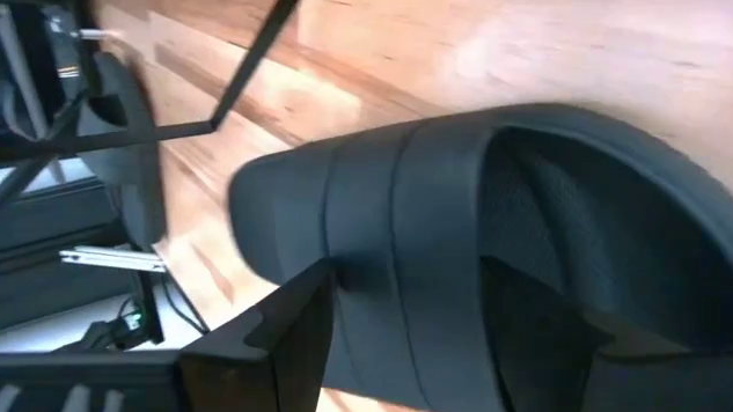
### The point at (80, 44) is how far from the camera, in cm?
48.6

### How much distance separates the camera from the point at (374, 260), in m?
0.101

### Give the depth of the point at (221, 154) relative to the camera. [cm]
30.2

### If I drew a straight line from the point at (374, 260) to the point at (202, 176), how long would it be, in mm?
292

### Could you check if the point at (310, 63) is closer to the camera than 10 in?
yes

